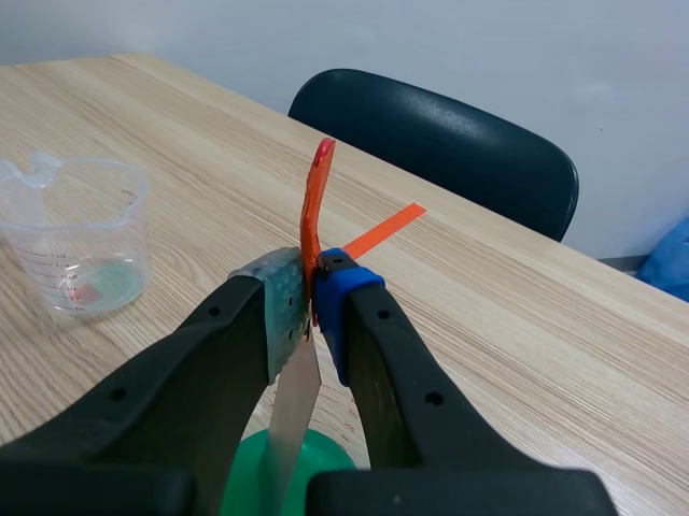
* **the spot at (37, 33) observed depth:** 0.726 meters.
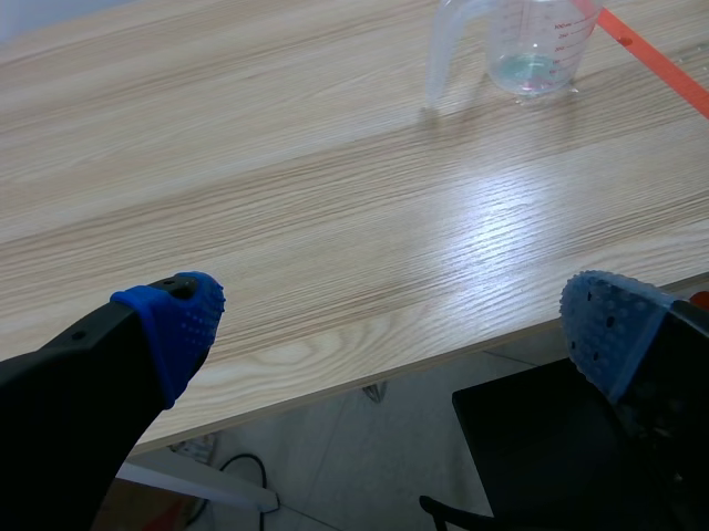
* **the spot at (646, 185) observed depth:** 0.297 meters.
